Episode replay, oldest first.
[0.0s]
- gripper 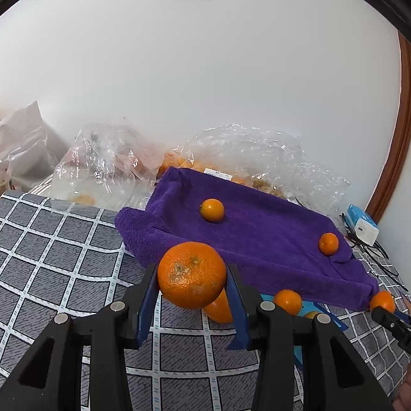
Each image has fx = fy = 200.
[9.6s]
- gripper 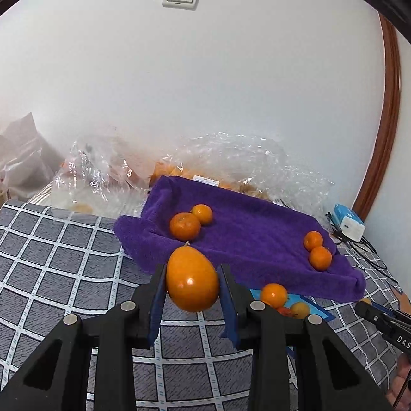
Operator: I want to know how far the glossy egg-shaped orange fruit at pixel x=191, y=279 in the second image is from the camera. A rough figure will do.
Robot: 4 inches, roughly.
